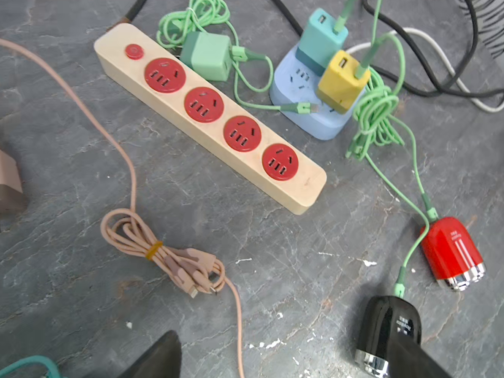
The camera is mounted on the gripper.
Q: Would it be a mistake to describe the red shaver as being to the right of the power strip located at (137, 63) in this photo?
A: No
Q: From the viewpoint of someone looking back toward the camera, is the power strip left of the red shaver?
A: No
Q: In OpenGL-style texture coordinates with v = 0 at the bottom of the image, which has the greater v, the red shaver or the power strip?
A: The power strip
